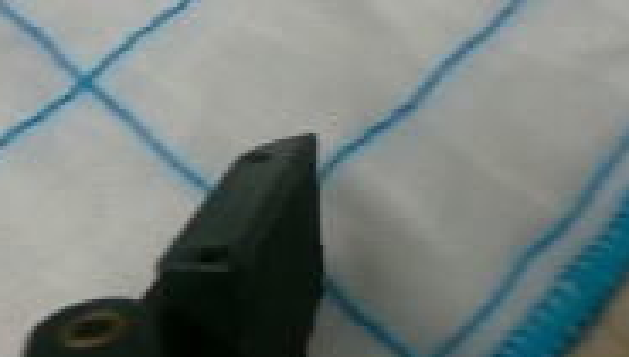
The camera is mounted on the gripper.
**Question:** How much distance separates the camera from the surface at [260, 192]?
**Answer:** 8.3 cm

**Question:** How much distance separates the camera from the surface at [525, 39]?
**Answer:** 13.3 cm

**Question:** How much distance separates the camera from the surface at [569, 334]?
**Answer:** 10.5 cm

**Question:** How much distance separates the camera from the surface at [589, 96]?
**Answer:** 12.4 cm

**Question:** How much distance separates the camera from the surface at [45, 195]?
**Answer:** 13.2 cm

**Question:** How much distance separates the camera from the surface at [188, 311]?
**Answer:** 7.1 cm

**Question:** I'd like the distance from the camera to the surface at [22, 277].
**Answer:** 12.5 cm

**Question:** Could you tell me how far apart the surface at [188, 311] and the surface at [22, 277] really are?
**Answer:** 6.4 cm

